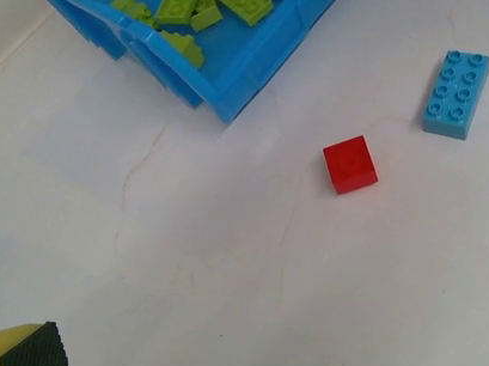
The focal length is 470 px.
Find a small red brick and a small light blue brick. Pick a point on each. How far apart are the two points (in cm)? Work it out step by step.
Small red brick: at (349, 160), depth ≈ 33.8 cm
Small light blue brick: at (456, 93), depth ≈ 33.8 cm
Gap in the image plane ≈ 9.1 cm
Depth gap = 33.8 - 33.8 = 0.0 cm
Straight-line distance = √(gap in the image plane² + depth gap²) = √(9.1² + 0.0²) = 9.1 cm
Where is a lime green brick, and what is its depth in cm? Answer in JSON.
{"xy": [249, 4], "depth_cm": 45.9}
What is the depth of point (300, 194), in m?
0.37
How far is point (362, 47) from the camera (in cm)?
41.2
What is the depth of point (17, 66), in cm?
56.4
